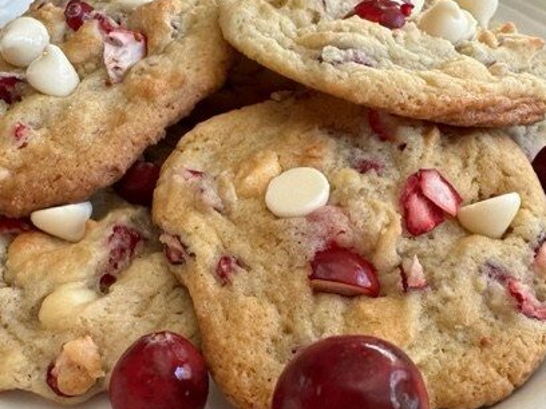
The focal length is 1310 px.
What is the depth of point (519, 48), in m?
0.25
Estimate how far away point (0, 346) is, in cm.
20.9
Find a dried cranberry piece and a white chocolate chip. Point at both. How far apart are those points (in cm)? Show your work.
Dried cranberry piece: pixel (521, 294), depth ≈ 21.1 cm
White chocolate chip: pixel (297, 193), depth ≈ 21.8 cm
Offset in the image plane ≈ 4.0 cm
Depth offset = 21.8 - 21.1 = 0.7 cm
Straight-line distance = sqrt(offset in the image plane^2 + depth offset^2) = sqrt(4.0^2 + 0.7^2) = 4.1 cm
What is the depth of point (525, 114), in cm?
23.1
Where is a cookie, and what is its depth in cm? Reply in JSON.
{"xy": [370, 230], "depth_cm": 21.5}
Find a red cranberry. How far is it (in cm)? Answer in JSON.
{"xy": [158, 386], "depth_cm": 19.5}
